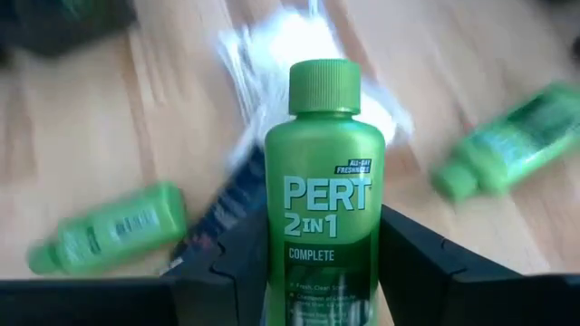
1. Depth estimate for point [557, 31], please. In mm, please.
205
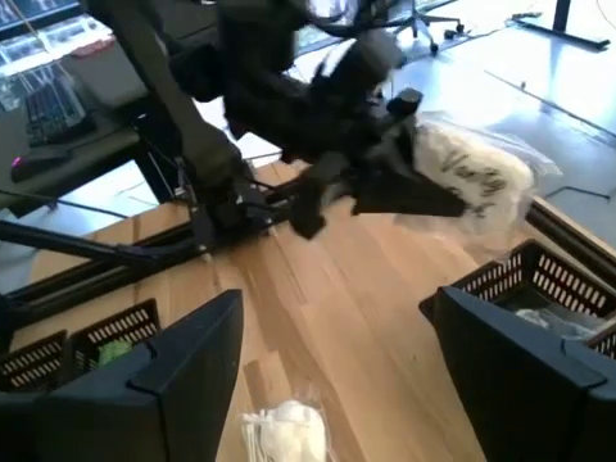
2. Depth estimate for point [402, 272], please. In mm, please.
530
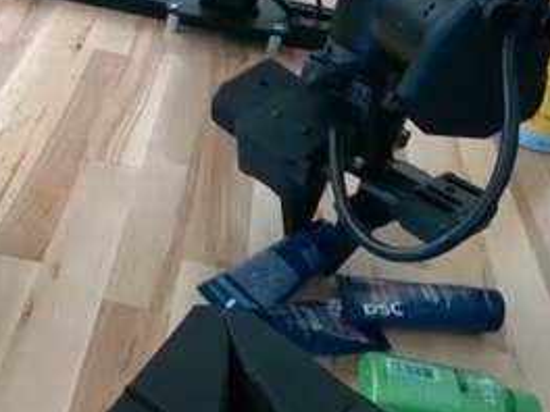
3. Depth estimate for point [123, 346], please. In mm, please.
392
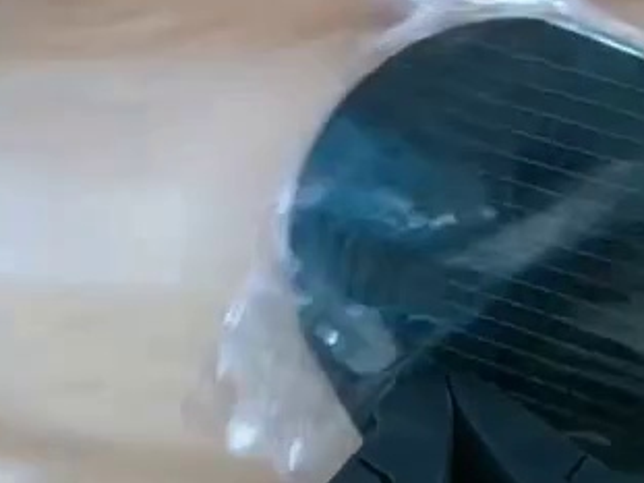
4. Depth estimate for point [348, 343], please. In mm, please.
115
